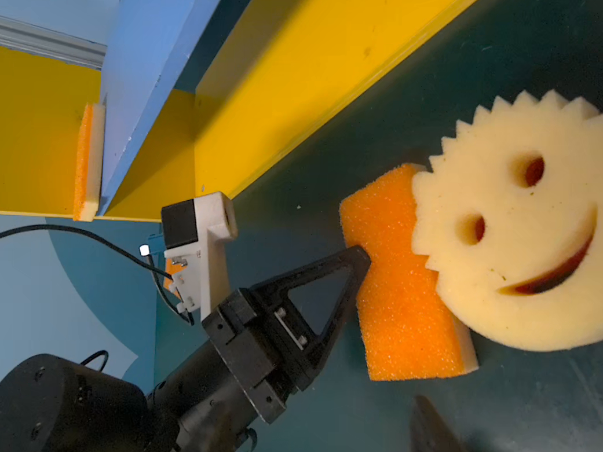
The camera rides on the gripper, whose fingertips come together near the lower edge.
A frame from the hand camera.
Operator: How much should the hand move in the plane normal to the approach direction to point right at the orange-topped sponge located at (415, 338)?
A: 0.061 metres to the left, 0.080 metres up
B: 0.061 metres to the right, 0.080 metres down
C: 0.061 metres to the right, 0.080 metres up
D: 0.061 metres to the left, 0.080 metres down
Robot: B
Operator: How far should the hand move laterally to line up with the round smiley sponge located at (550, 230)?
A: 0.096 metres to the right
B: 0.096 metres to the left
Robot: A
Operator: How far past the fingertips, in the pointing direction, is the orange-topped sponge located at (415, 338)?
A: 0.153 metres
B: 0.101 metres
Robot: B
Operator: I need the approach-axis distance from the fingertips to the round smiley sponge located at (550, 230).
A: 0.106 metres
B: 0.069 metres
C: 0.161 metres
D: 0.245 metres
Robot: B
